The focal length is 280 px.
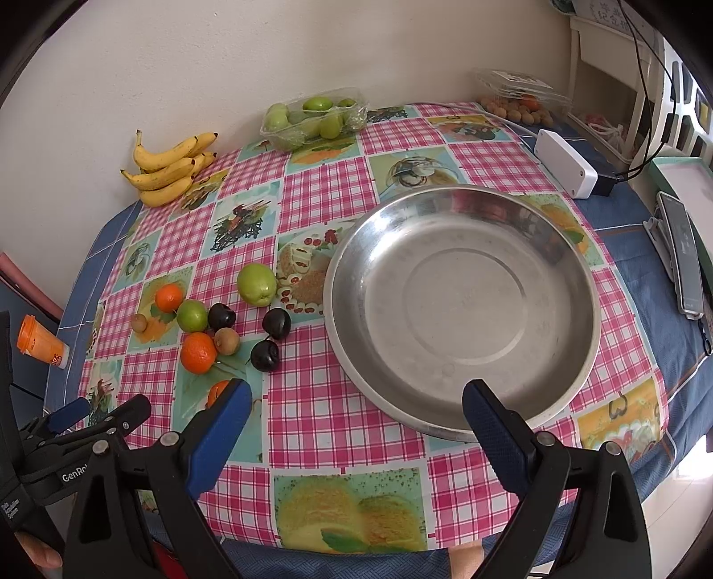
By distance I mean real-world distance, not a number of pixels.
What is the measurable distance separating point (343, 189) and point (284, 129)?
0.533 ft

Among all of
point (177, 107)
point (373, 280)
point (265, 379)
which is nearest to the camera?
point (265, 379)

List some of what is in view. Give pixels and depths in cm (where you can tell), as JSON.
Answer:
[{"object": "phone", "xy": [682, 254]}, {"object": "steel bowl", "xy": [464, 307], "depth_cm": 21.7}, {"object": "white box", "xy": [566, 163], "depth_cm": 23.7}]

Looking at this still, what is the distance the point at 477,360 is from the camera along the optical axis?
19.4cm

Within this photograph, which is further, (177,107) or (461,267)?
(177,107)

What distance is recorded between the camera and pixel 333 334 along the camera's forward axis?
0.194m

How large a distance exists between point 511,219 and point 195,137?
1.859ft

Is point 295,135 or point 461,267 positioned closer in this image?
point 461,267

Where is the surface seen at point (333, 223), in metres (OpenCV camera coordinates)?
(-0.024, -0.091, 0.292)

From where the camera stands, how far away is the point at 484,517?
0.132m

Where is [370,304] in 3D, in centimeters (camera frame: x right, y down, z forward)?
(1.3, -0.2, 23.4)

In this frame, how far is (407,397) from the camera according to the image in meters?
0.183

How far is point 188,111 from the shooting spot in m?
0.379

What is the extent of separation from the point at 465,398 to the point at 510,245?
0.193m

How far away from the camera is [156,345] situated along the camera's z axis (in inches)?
10.59

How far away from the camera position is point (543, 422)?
0.132m

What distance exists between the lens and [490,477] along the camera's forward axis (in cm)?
14.7

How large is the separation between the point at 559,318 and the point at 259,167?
47.2 centimetres
